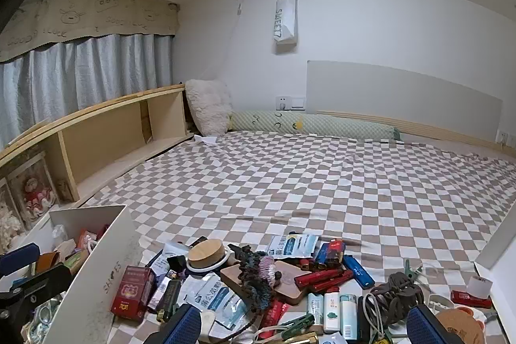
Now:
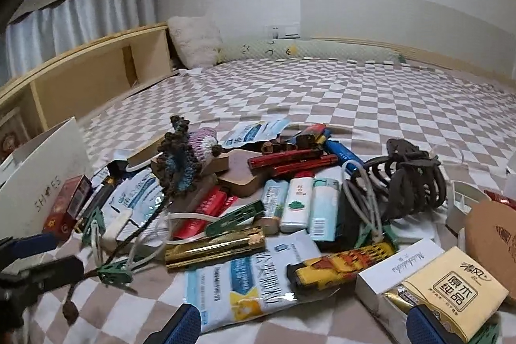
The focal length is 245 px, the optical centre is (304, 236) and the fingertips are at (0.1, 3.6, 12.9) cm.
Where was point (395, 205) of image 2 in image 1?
[391, 316]
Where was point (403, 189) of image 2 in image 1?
[397, 308]
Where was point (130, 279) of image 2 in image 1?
out of view
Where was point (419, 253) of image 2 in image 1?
out of view
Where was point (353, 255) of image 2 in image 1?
out of view
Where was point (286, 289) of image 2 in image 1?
out of view
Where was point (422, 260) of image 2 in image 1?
out of view
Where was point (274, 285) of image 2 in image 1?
out of view
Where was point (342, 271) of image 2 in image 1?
out of view
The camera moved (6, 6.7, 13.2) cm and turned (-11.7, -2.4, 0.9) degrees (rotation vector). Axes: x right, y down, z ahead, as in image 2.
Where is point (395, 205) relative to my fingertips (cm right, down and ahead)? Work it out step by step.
In image 1: (391, 316)
Lens distortion: too large to triangulate
Depth by eye ≈ 17.2 cm
Right of the camera ≈ 6.7 cm
Down from the camera ≈ -2.3 cm
From the fingertips = (right, down, depth) - fingertips = (6.7, -2.3, 17.2) - (0.1, 3.6, 12.9) = (6.6, -5.9, 4.3) cm
Between the fingers? no
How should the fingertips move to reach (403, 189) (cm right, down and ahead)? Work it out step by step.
In image 1: (397, 308)
Lens distortion: too large to triangulate
Depth by eye ≈ 17.1 cm
Right of the camera ≈ 7.4 cm
Down from the camera ≈ -3.5 cm
From the fingertips = (right, down, depth) - fingertips = (7.4, -3.5, 17.1) - (0.1, 3.6, 12.9) = (7.3, -7.1, 4.2) cm
Between the fingers? no
